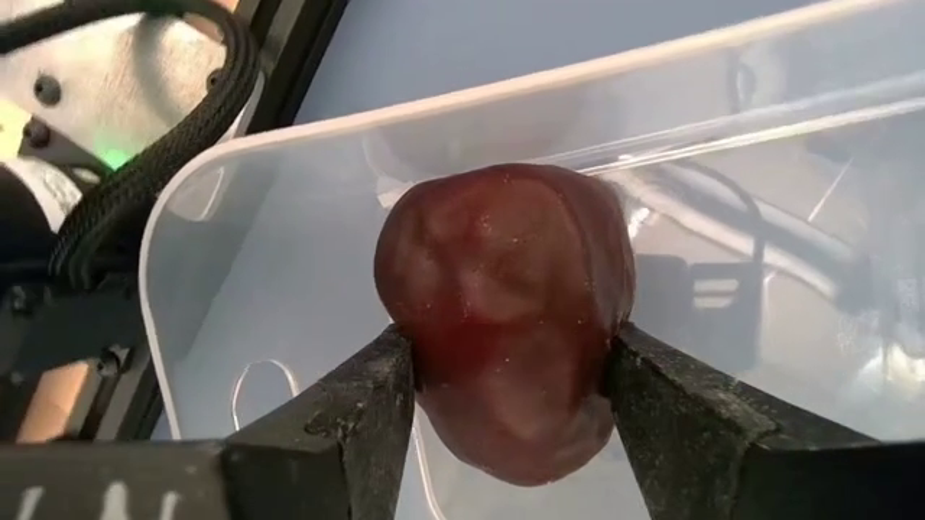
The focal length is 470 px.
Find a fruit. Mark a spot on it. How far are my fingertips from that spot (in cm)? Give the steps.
Where the fingertips would meet: at (509, 346), depth ≈ 11.0 cm
Fruit: at (505, 312), depth ≈ 8.5 cm
Ahead = object depth - fingertip depth = 8.5 - 11.0 = -2.5 cm
Right of the fingertips ≈ -0.3 cm
Down from the fingertips ≈ -1.0 cm
Total distance = √(ahead² + right² + down²) = √((-2.5)² + (-0.3)² + (-1.0)²) = 2.7 cm
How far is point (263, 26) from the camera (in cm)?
13.4
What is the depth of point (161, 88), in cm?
14.0
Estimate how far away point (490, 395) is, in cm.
9.0
